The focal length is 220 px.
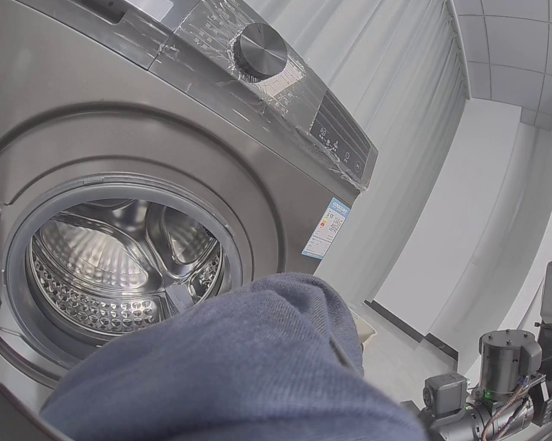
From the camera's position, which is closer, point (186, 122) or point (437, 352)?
point (186, 122)

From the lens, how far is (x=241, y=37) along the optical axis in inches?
6.74

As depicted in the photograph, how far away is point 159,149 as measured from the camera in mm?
207

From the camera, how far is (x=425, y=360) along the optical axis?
4.882 ft

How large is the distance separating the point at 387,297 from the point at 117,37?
2.610m

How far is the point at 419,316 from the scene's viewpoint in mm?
1897

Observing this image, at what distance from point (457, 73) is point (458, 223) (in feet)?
5.379

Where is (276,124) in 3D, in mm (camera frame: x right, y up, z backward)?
(0, 112, -246)

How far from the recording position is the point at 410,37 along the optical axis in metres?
1.028

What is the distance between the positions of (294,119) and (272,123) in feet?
0.090

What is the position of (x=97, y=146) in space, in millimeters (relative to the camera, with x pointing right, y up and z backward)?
(-169, 66, -173)

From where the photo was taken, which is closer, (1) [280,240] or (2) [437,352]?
(1) [280,240]

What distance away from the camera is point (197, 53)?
0.552 ft

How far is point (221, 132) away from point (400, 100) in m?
1.482

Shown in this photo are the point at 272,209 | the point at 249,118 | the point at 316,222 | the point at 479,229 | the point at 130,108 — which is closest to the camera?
the point at 130,108

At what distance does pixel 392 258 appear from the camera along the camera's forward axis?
82.68 inches

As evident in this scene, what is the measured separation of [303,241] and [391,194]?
1485mm

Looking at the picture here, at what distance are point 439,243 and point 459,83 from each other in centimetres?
182.5

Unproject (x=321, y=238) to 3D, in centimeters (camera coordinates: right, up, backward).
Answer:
(7.9, -3.2, -38.6)

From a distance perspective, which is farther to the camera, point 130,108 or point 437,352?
point 437,352

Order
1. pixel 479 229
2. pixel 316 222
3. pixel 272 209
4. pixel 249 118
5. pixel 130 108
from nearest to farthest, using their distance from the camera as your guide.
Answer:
pixel 130 108
pixel 249 118
pixel 272 209
pixel 316 222
pixel 479 229

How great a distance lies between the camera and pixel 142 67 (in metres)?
0.155

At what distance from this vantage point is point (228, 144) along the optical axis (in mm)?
231
